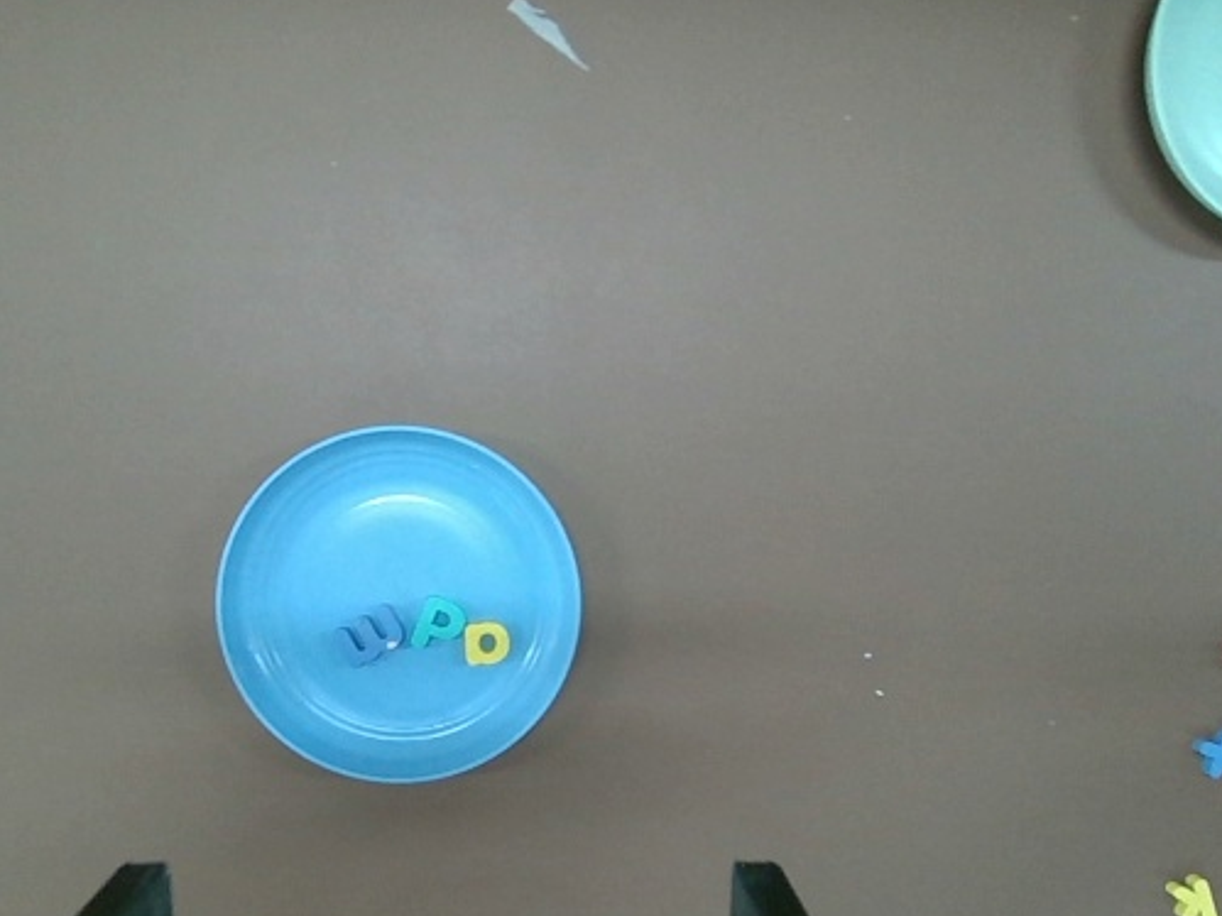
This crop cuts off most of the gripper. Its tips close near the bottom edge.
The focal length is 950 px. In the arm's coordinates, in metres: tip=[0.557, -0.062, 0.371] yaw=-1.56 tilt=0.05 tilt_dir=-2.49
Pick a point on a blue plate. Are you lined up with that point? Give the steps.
Blue plate: at (385, 525)
Where the gripper would land: (476, 551)
Gap right in the image ~ -0.050 m
Gap up in the image ~ 0.016 m
Image right, in the arm's axes = (cos(yaw), sin(yaw)) = (cos(-1.56), sin(-1.56)) = (0.011, -1.000)
Image up, in the arm's axes = (-sin(yaw), cos(yaw)) = (1.000, 0.011)
Move = gap right * image right + gap up * image up = -0.050 * (0.011, -1.000) + 0.016 * (1.000, 0.011) = (0.015, 0.050) m
Target = tip + move = (0.557, -0.062) + (0.015, 0.050) = (0.572, -0.012) m
Distance to move = sqrt(0.015**2 + 0.050**2) = 0.052 m
Lined up (within 0.02 m)? 0.052 >= 0.02, so no
